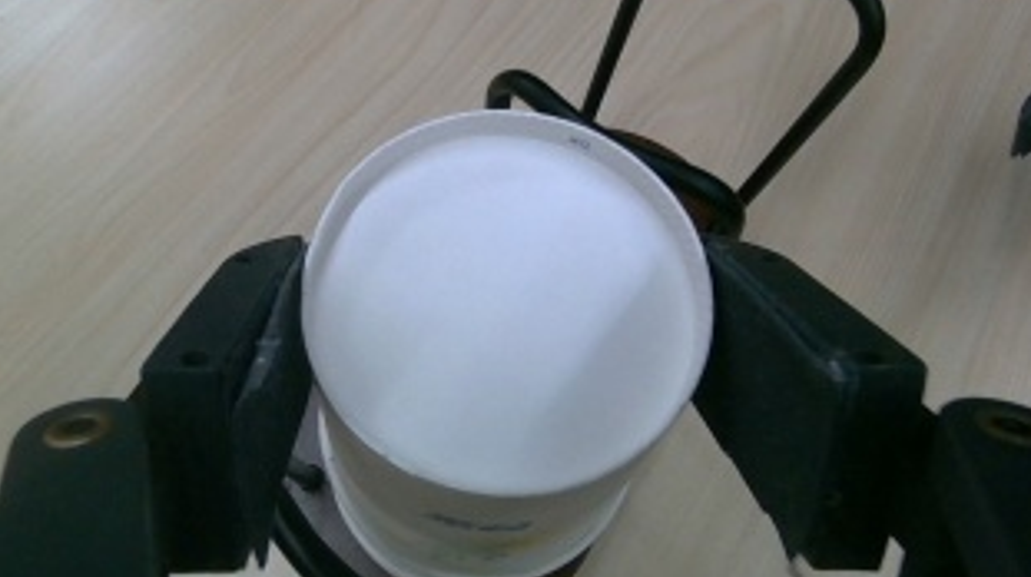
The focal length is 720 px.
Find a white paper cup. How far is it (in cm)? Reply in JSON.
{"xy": [512, 306], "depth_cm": 8.8}
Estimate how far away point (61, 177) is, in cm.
30.2
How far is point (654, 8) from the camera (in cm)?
34.6
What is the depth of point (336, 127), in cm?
31.4
